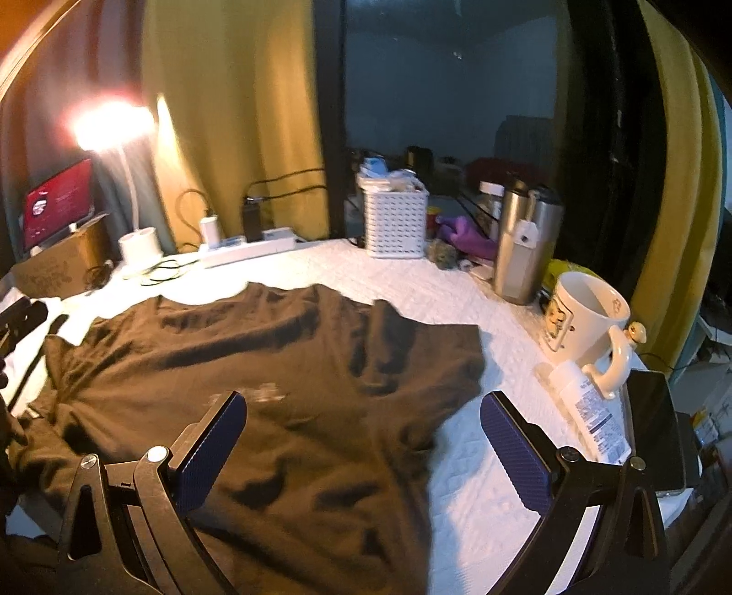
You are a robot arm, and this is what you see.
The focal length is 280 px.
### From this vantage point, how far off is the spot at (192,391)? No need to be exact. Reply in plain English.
About 0.24 metres.

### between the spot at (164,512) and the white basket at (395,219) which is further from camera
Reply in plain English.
Probably the white basket at (395,219).

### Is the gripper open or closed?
wide open

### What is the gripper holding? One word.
Nothing

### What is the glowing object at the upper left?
a desk lamp

